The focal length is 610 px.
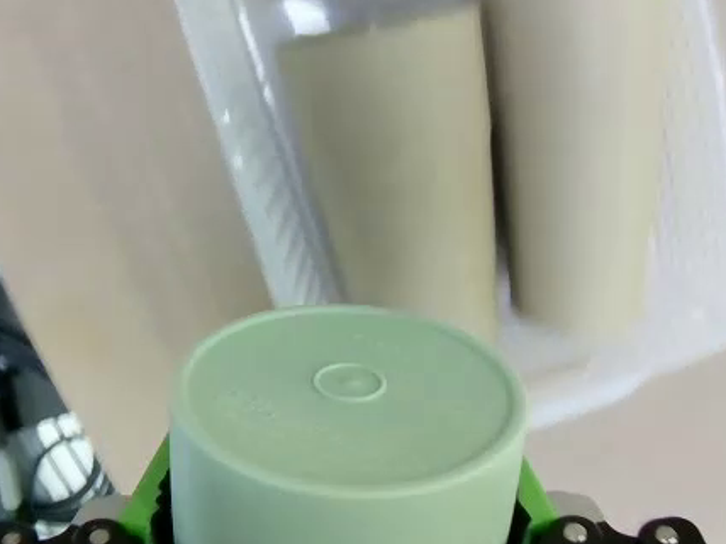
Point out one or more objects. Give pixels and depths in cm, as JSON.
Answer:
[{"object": "beige cups", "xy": [407, 168], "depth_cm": 22.0}, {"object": "basket", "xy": [687, 255], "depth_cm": 32.5}]

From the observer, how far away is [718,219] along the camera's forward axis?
0.963 feet

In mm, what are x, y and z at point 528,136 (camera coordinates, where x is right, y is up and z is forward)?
(66, 53, 235)

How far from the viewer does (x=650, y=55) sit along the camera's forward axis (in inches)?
8.37

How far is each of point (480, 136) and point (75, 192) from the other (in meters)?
0.216

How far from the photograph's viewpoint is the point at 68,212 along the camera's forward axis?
312 millimetres

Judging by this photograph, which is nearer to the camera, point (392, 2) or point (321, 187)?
point (321, 187)

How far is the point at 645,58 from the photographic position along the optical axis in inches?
8.34

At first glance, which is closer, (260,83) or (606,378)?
(260,83)

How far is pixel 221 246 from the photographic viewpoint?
0.320m

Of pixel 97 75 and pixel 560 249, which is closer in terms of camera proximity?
pixel 560 249

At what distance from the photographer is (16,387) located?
49.1cm

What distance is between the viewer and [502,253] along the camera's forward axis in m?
0.303

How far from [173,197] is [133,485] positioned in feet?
0.646

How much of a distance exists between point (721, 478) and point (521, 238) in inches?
11.25

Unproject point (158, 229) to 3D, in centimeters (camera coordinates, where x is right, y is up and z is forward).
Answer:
(-10.9, 2.2, 31.6)

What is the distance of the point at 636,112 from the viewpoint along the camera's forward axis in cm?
22.2

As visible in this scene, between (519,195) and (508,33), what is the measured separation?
0.068m
